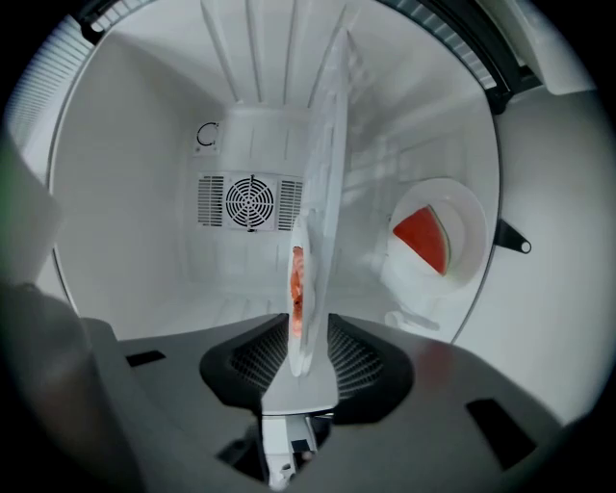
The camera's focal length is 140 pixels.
Q: Roughly how far is the spot at (400, 173) from the spot at (397, 305) in the actual scene? (in centimeters) Reply in plain English.
A: ~23.8 centimeters
Q: Roughly how far is the spot at (185, 302) from the spot at (394, 309) in the actual scene? (in centimeters) Reply in plain English.
A: ~36.4 centimeters
Q: Roughly how far is the spot at (257, 324) from the spot at (262, 267) in the actual scene? (in centimeters) Reply in plain English.
A: ~19.0 centimeters
Q: I'd like the distance from the camera to the spot at (397, 305). (in centimeters) Reply in plain English.
A: The camera is 22.2 centimeters from the spot at (397, 305).
Q: Which one is more in the foreground, the spot at (298, 177) or the spot at (257, 324)? Reply in plain English.
A: The spot at (257, 324) is nearer the lens.
Q: Is the spot at (394, 309) less than 54 centimeters from the camera? Write 1 for yes and 0 for no.
A: 1
Q: Estimate the camera's range to the spot at (185, 302). (in centimeters) Reply in plain English.
A: 19.9 centimeters or so.
Q: the camera and the spot at (262, 267) less than 40 centimeters apart? Write 1 for yes and 0 for no.
A: 1
